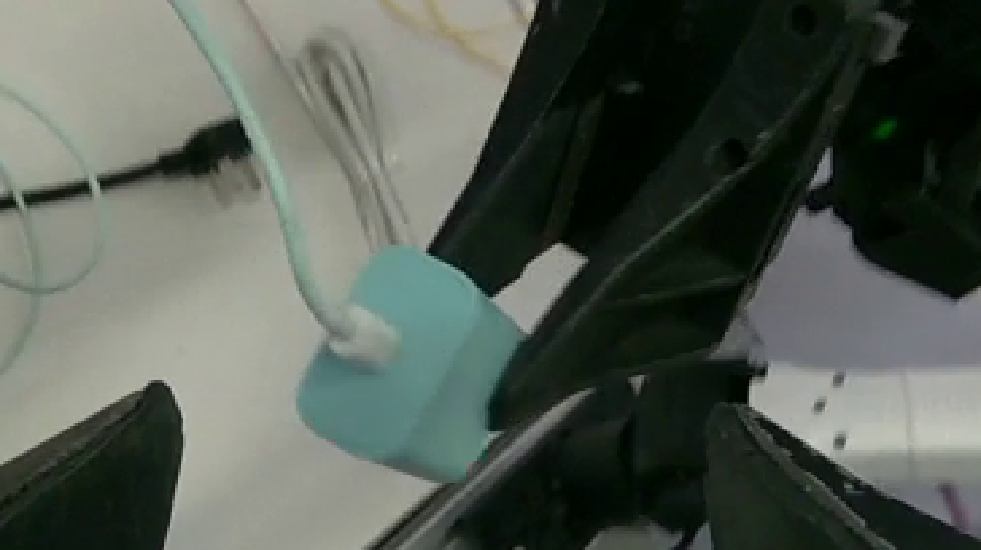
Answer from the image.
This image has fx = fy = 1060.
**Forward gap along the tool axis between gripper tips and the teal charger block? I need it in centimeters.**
Approximately 3.1 centimeters.

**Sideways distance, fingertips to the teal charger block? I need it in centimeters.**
It comes to 0.8 centimeters to the left.

